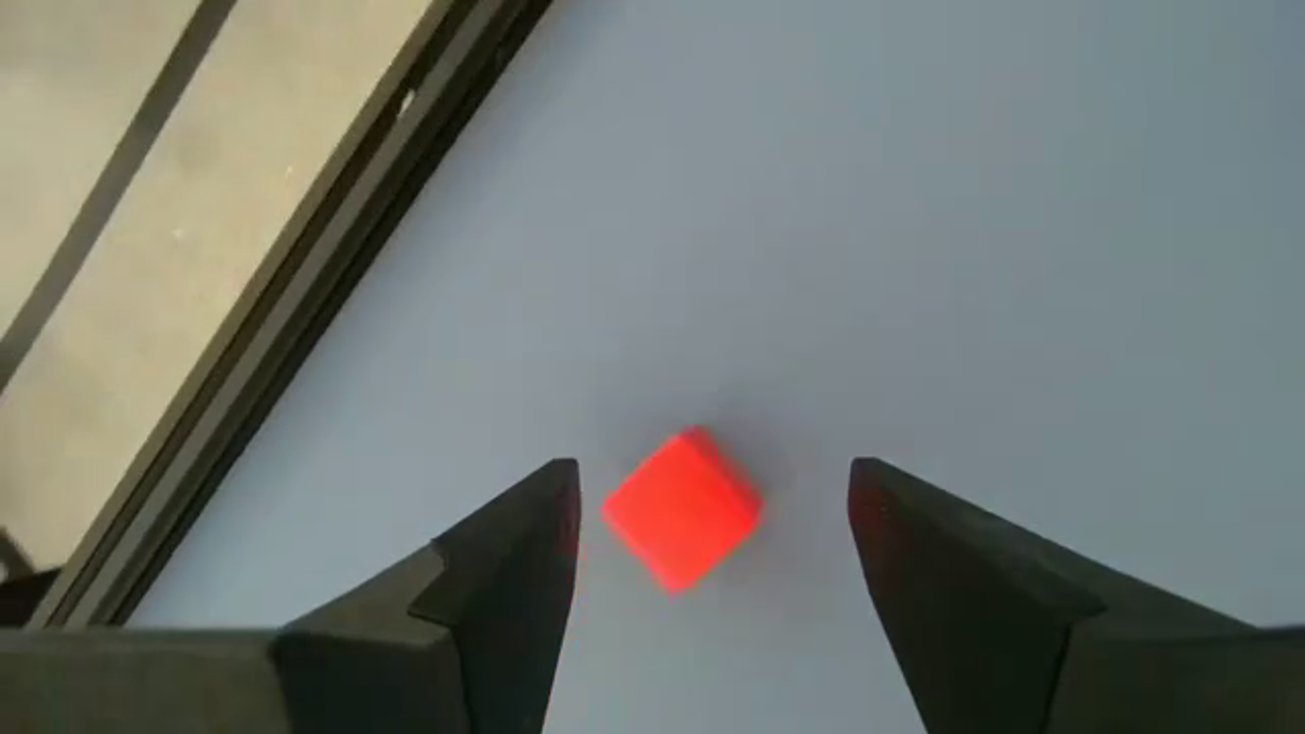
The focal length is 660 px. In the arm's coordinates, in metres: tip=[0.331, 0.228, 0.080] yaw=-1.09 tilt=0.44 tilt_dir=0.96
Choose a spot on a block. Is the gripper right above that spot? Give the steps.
Block: at (682, 510)
Where the gripper would land: (757, 450)
Offset right in the picture ~ -0.017 m
Offset up in the picture ~ -0.014 m
Picture right, in the arm's axes = (cos(yaw), sin(yaw)) = (cos(-1.09), sin(-1.09)) = (0.462, -0.887)
Picture up, in the arm's axes = (-sin(yaw), cos(yaw)) = (0.887, 0.462)
Move = offset right * picture right + offset up * picture up = -0.017 * (0.462, -0.887) + (-0.014) * (0.887, 0.462) = (-0.020, 0.009) m
Target = tip + move = (0.331, 0.228) + (-0.020, 0.009) = (0.311, 0.237) m
Length of the move = sqrt((-0.020)**2 + 0.009**2) = 0.022 m
Lined up (within 0.02 m)? 0.022 >= 0.02, so no
